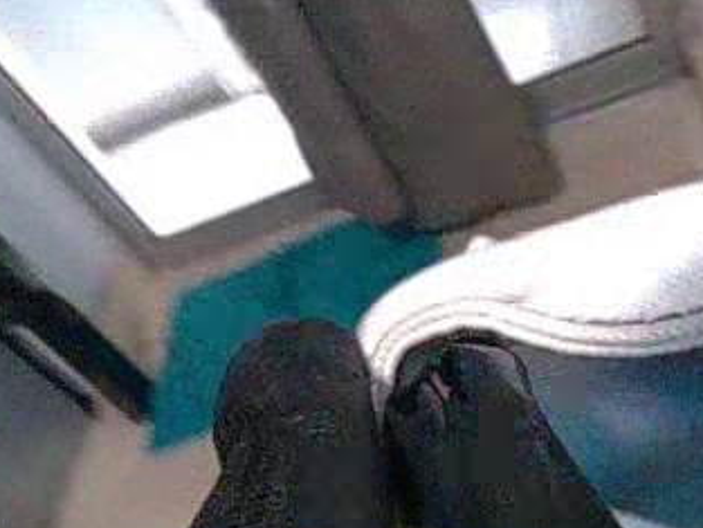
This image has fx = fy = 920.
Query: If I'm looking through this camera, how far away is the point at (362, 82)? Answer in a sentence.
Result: The estimated depth of the point at (362, 82) from the camera is 109.1cm.
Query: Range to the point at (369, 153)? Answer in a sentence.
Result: The distance from the camera to the point at (369, 153) comes out to 115.6cm.
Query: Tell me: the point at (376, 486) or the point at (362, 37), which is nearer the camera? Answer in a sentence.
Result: Comparing the point at (376, 486) with the point at (362, 37), the nearer to the camera is the point at (376, 486).
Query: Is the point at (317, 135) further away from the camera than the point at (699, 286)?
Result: yes
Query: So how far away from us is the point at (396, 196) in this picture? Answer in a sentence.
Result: Seen from the camera, the point at (396, 196) lies at a depth of 119.9cm.
